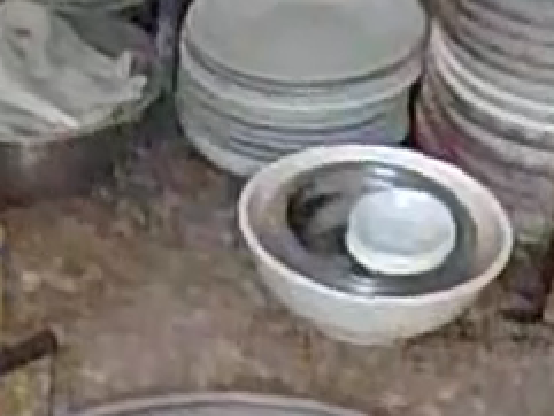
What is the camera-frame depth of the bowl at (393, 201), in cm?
107.0
